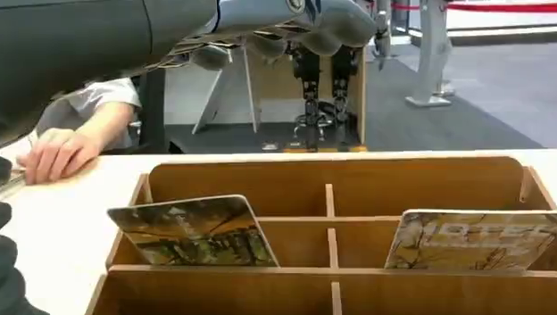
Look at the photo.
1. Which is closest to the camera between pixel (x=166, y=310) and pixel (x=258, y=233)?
pixel (x=258, y=233)
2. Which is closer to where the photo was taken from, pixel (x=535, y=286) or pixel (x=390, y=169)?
pixel (x=535, y=286)
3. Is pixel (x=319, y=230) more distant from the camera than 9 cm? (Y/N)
Y.
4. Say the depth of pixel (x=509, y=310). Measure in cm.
14.5
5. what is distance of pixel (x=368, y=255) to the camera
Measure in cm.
16.6
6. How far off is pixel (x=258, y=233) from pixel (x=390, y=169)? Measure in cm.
7.5
